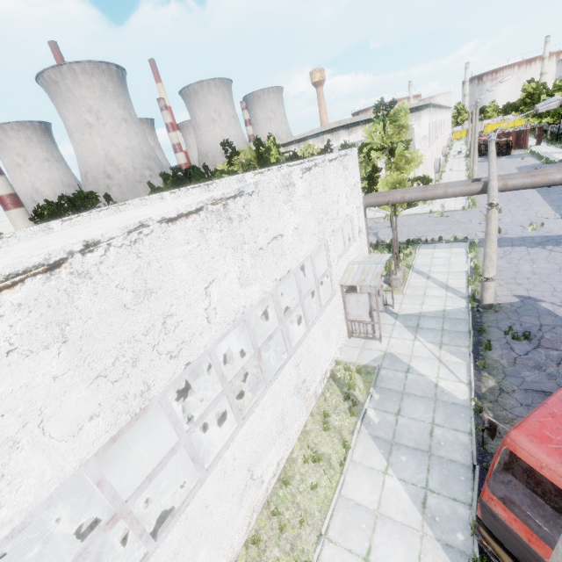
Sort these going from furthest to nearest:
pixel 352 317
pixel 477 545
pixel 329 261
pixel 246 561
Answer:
pixel 352 317
pixel 329 261
pixel 246 561
pixel 477 545

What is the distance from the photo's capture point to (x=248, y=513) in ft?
23.4

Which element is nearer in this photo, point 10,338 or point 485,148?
point 10,338

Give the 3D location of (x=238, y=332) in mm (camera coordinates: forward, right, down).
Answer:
(15891, -2408, 2905)

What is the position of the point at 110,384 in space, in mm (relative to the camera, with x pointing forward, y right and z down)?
(4223, -2567, 1551)

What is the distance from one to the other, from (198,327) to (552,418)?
244 inches

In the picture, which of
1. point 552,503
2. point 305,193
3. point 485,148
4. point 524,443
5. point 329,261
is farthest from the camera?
point 485,148

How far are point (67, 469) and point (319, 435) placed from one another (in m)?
7.27

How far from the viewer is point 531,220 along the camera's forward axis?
2084cm

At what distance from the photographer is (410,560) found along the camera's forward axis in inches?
239

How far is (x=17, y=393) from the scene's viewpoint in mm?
3330

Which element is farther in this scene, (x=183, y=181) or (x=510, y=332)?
(x=183, y=181)

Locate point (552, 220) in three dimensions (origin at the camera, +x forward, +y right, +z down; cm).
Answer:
(2002, 1936, -428)

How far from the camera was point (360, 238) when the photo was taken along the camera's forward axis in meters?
14.6

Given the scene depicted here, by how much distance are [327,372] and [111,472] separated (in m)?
8.36

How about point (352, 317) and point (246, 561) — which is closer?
point (246, 561)

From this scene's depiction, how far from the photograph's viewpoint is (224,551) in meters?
6.43

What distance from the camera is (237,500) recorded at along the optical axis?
679 cm

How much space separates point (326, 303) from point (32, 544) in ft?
37.9

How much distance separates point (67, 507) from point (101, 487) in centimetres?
734

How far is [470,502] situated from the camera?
675 centimetres

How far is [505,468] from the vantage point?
5094mm

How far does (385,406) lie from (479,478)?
299cm
